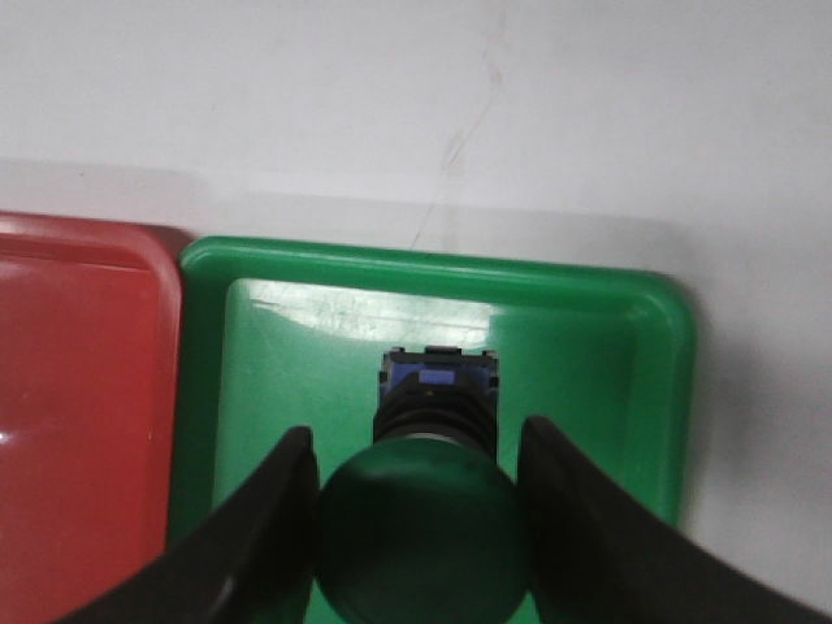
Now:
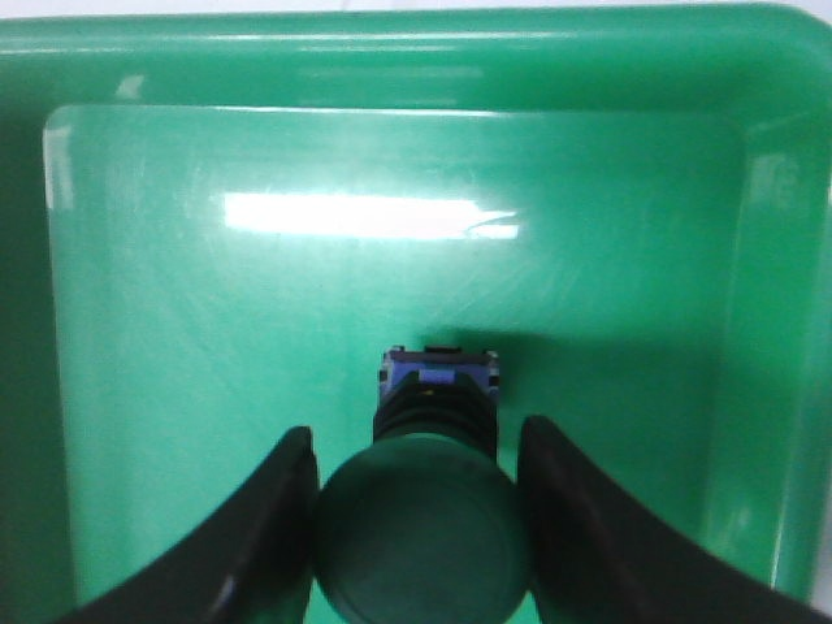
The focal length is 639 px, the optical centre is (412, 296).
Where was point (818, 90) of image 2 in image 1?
[661, 315]
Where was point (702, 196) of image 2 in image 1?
[609, 360]
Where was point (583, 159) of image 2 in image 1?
[542, 333]
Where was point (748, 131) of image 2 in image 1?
[632, 327]
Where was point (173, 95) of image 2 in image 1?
[304, 278]
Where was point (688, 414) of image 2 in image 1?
hidden
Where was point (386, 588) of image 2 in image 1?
moved
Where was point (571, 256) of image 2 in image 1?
[534, 388]
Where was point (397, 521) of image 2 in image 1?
moved
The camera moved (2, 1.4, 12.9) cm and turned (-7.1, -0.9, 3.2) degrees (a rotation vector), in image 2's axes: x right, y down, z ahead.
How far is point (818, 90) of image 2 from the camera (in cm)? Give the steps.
Same point in image 1: (661, 315)
Lens distortion: small
Without the rotation = (661, 315) rotated by (7.1, 0.9, -3.2) degrees = (672, 221)
Parallax in x = 672 - 818 = -146 px
Pixels from centre = 672 - 412 = 260 px
Depth = (focal length * move right - pixels from centre * move ahead) / parallax = (639 * 2 - 260 * 12.9) / (-146) = (1278 - 3354) / (-146) = -2076 / (-146) = 14.2 cm
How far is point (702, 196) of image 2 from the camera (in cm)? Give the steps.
Same point in image 1: (609, 360)
Lens distortion: small
Without the rotation = (609, 360) rotated by (7.1, 0.9, -3.2) degrees = (620, 269)
Parallax in x = 620 - 702 = -82 px
Pixels from centre = 620 - 412 = 208 px
Depth = (focal length * move right - pixels from centre * move ahead) / parallax = (639 * 2 - 208 * 12.9) / (-82) = (1278 - 2683.2) / (-82) = -1405.2 / (-82) = 17.1 cm
